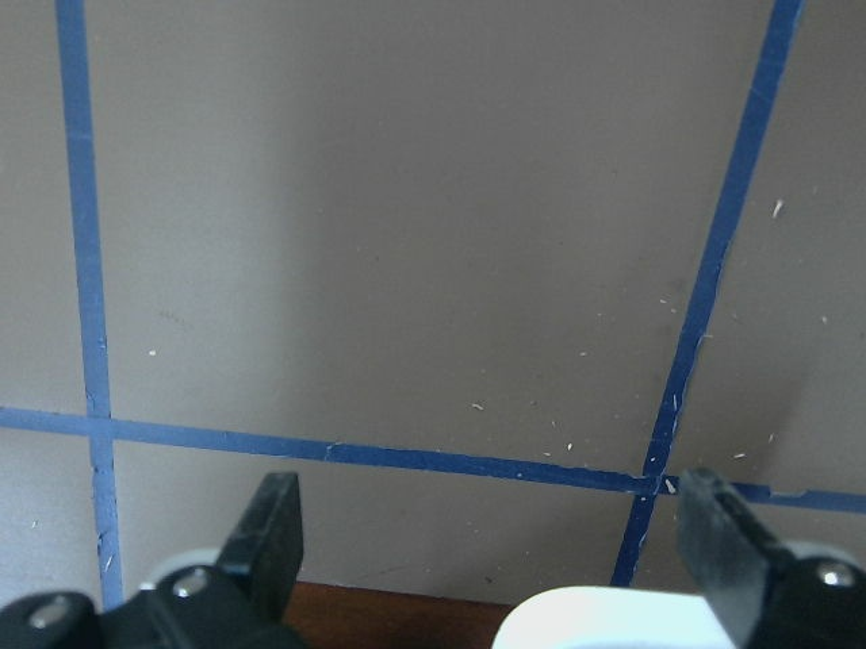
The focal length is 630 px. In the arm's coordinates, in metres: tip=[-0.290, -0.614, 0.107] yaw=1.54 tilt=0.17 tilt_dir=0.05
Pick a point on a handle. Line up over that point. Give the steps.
Handle: at (610, 623)
Where the gripper would land: (474, 327)
Offset right in the picture ≈ 0.023 m
Offset up in the picture ≈ -0.015 m
Picture right, in the arm's axes = (cos(yaw), sin(yaw)) = (cos(1.54), sin(1.54)) = (0.031, 1.000)
Picture up, in the arm's axes = (-sin(yaw), cos(yaw)) = (-1.000, 0.031)
Move = offset right × picture right + offset up × picture up = 0.023 × (0.031, 1.000) + (-0.015) × (-1.000, 0.031) = (0.016, 0.023) m
New position = tip + move = (-0.290, -0.614) + (0.016, 0.023) = (-0.274, -0.591) m
Distance to move = √(0.016² + 0.023²) = 0.028 m
Lined up already (within 0.02 m)? 0.028 ≥ 0.02, so no
